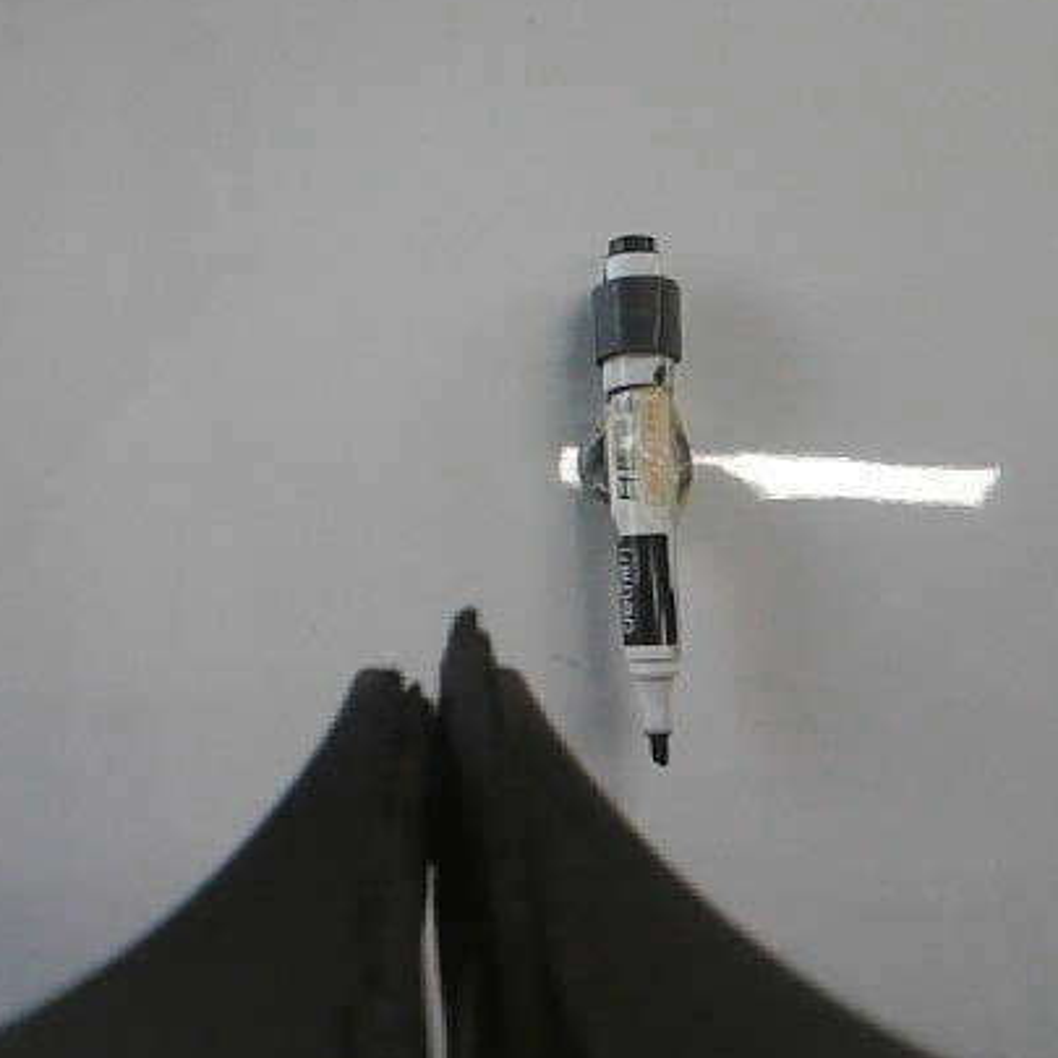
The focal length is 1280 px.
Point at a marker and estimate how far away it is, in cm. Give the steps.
Position in the image: (641, 448)
Opposite edges: (624, 239), (661, 763)
Size in pixels = √((661 − 624)² + (763 − 239)²) = 525 px
True size ≈ 13.7 cm
Depth = focal length × true size ÷ size in pixels = 1280 × 13.7 ÷ 525 = 33.4 cm
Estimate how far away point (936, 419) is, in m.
0.35
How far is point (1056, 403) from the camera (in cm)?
35.5
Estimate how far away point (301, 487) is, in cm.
35.7
